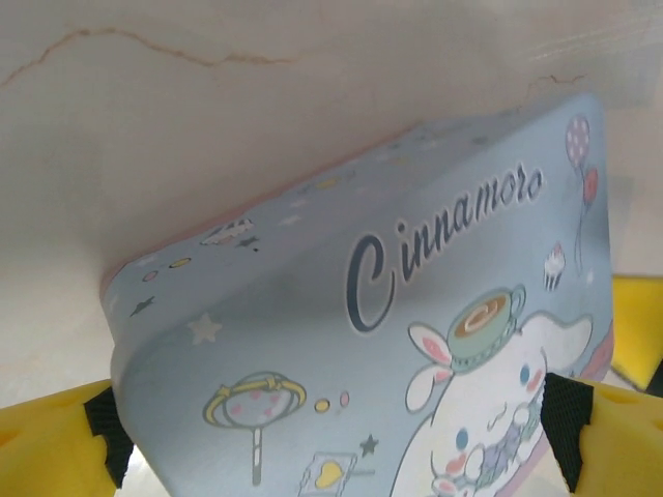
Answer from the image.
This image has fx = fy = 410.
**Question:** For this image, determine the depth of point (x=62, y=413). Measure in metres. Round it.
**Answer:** 0.07 metres

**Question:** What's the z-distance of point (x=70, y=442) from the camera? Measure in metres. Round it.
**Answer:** 0.07 metres

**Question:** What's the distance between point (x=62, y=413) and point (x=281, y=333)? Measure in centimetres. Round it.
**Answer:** 4 centimetres

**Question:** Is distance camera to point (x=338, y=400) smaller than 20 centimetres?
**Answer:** yes

